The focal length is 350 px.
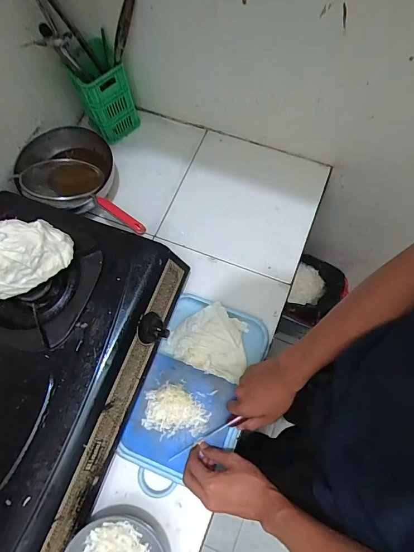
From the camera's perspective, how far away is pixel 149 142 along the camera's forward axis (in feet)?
2.551

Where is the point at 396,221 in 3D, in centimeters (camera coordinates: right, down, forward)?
(47.1, -13.7, 87.7)

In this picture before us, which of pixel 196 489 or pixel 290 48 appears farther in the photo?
pixel 290 48

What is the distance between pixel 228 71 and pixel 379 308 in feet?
1.742

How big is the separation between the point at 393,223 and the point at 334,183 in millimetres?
202

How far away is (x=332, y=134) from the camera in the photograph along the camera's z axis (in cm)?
72.9

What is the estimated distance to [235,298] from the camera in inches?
27.74

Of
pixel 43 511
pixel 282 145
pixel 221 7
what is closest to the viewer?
pixel 43 511

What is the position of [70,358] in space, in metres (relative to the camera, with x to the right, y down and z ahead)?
(-0.212, 0.128, 0.546)

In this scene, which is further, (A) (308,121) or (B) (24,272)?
(A) (308,121)

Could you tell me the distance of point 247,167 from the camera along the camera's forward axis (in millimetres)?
827

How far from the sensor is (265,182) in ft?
2.619

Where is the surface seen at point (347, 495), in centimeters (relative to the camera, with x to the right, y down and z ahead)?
(15.4, 24.1, 38.7)

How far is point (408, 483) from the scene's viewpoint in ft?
0.981

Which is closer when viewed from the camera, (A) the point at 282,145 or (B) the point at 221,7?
(B) the point at 221,7

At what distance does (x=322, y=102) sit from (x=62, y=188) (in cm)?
55.0

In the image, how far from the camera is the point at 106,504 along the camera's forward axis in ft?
1.919

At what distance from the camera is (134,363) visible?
58.6 centimetres

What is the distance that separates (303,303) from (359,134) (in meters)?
0.567

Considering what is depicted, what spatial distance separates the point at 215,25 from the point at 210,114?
20.7 centimetres

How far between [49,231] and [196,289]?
0.956 feet

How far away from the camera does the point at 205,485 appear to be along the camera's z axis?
0.495 meters

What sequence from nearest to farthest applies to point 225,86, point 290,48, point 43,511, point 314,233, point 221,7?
1. point 43,511
2. point 221,7
3. point 290,48
4. point 225,86
5. point 314,233
